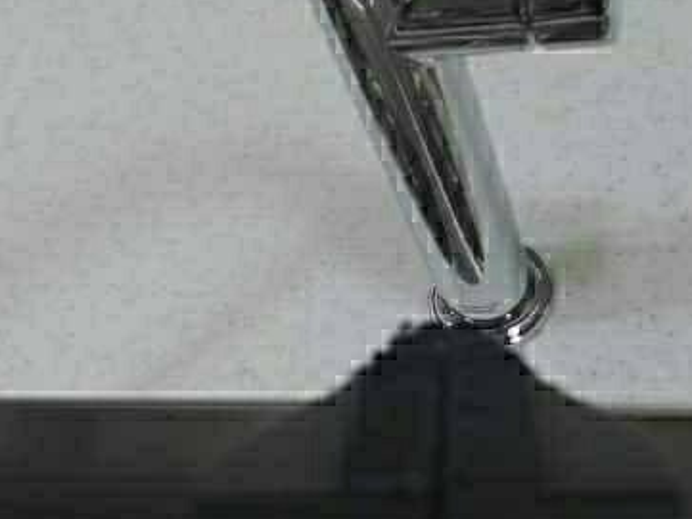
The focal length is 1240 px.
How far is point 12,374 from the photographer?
58.0 cm

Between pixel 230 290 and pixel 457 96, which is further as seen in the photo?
pixel 230 290

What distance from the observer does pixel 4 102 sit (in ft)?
2.231

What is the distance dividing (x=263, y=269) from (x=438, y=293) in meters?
0.090

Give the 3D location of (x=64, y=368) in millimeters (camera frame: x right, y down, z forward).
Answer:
(-126, 50, 573)

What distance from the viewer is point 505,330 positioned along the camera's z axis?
0.508 meters

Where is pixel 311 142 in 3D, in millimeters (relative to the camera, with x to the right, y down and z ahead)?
(-16, -56, 600)

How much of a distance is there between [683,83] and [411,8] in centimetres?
23.7

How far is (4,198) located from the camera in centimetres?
64.2

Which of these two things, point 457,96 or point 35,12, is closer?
point 457,96

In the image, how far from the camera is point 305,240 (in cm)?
56.9

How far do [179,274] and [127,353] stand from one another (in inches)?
1.71

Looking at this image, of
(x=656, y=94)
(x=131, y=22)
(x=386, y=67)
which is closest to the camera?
(x=386, y=67)

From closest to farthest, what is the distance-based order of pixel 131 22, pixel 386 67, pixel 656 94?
1. pixel 386 67
2. pixel 656 94
3. pixel 131 22

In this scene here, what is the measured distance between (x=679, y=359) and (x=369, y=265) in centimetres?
14.6

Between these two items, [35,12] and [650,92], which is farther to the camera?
[35,12]

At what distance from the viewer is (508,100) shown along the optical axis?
22.73 inches

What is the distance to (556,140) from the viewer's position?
556 mm

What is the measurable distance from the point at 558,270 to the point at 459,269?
5.8cm

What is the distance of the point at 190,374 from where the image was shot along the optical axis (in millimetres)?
549

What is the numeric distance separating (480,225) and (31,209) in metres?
0.265

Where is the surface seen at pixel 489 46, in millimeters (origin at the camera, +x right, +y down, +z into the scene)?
(42, -63, 363)

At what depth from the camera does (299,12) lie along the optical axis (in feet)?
2.131
